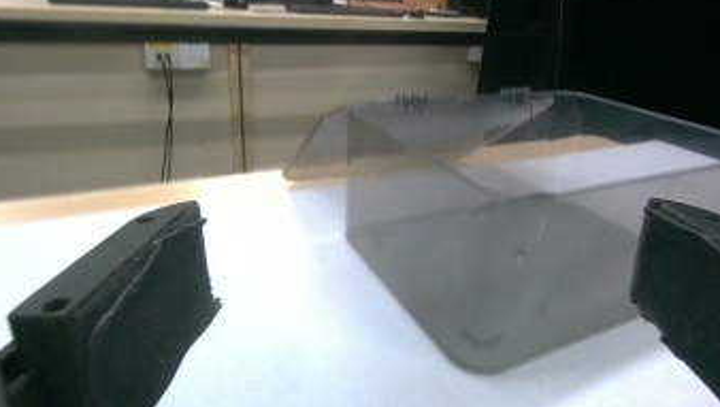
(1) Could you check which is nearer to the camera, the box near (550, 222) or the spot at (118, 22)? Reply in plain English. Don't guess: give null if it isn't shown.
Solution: I'd say the box near (550, 222).
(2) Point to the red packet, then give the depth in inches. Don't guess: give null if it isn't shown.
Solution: null
